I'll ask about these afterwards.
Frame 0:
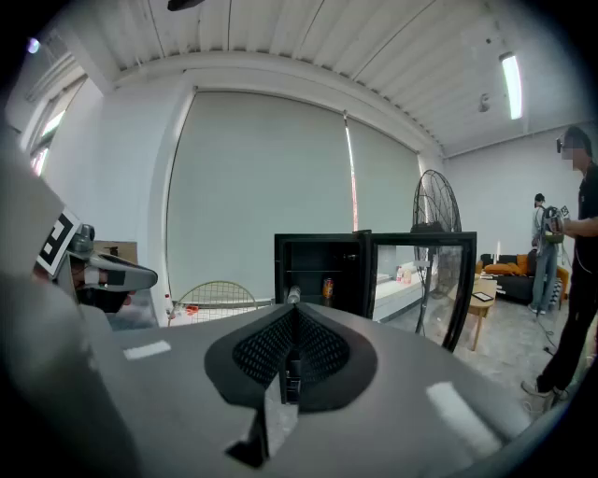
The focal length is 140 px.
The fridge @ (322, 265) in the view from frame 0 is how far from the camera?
0.822 metres.
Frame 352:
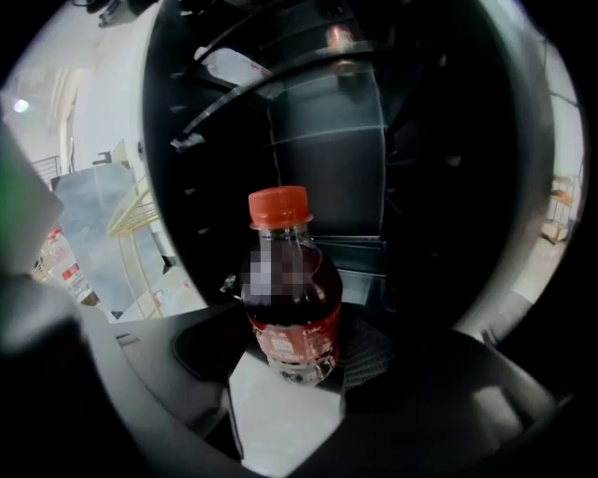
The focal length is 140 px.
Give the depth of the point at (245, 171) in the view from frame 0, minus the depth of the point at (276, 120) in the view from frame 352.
0.772 metres.
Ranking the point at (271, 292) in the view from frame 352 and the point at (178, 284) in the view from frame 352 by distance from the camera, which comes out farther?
The point at (178, 284) in the view from frame 352.
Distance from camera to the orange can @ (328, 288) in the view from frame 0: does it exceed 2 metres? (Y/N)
N.
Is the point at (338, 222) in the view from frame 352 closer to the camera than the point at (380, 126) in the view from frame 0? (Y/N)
Y.
